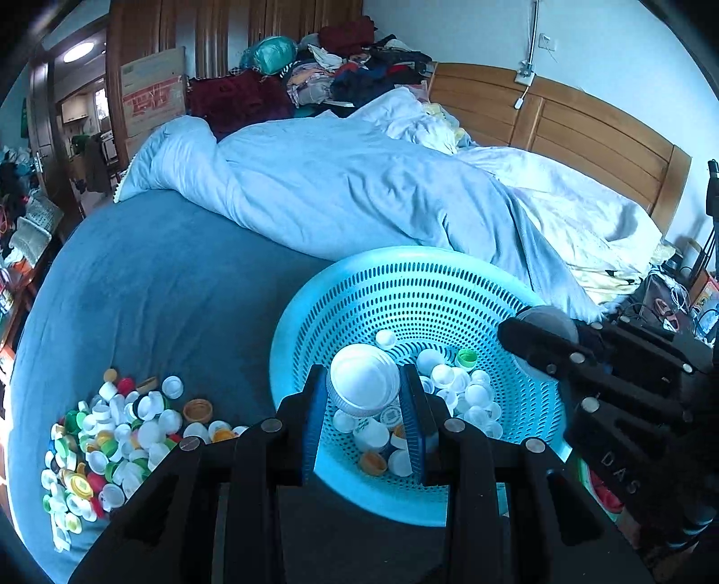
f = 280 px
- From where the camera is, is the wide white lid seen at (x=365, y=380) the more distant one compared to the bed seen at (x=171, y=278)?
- No
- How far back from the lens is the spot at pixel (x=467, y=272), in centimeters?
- Approximately 38.7 centimeters
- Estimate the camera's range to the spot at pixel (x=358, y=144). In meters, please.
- Approximately 0.862 meters
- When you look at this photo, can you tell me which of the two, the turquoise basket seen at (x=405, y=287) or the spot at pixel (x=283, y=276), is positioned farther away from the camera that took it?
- The spot at pixel (x=283, y=276)
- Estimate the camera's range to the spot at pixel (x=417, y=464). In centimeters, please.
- Approximately 7.1 centimeters
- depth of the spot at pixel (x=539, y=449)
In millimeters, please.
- Approximately 61 millimeters
